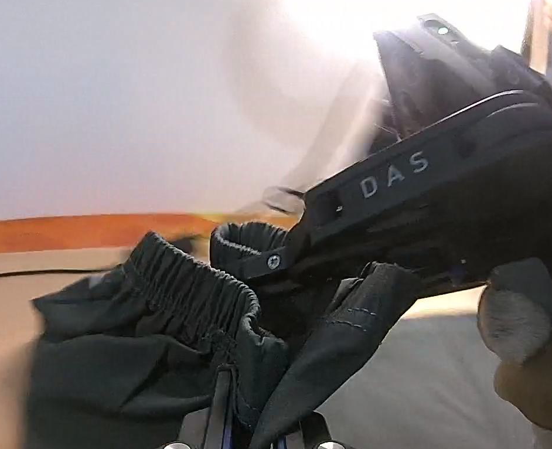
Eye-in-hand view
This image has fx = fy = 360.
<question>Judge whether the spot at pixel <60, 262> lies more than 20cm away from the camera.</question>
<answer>Yes</answer>
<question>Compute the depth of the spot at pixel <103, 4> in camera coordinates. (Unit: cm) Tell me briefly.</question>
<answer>I'd estimate 30.3cm.</answer>
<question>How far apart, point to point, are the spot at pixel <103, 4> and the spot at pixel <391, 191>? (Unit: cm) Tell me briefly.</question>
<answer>~38.3cm</answer>
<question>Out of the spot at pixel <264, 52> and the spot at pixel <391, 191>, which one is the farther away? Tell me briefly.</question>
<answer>The spot at pixel <264, 52> is further.</answer>
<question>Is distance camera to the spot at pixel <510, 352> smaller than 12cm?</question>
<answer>Yes</answer>
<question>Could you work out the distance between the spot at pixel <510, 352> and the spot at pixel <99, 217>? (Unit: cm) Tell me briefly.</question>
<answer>Somewhere around 43.7cm.</answer>
